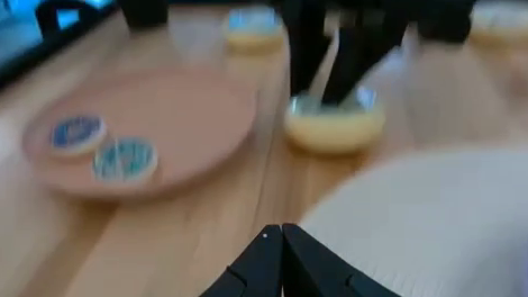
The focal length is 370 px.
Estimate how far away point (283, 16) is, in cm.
31.8
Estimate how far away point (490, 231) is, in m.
0.227
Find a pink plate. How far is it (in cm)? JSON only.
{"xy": [181, 107], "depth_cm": 36.3}
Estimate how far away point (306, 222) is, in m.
0.242
